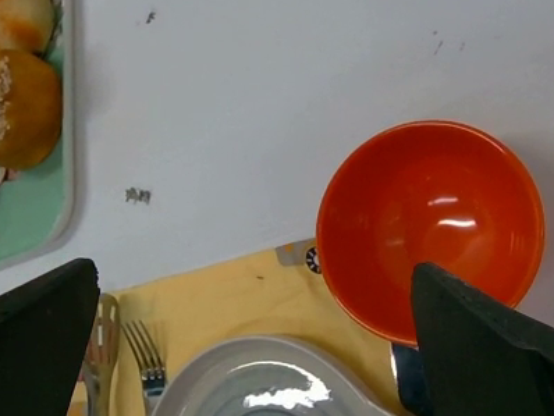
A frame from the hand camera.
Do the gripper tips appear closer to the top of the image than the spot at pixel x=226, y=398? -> Yes.
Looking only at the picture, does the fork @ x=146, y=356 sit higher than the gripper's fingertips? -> No.
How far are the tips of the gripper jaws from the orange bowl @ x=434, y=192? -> It's 0.170 metres.
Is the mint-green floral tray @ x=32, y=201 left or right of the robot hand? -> Left!
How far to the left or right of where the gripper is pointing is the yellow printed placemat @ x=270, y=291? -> 0.004 metres to the right or so.
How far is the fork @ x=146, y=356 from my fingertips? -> I'd put it at 0.288 metres.
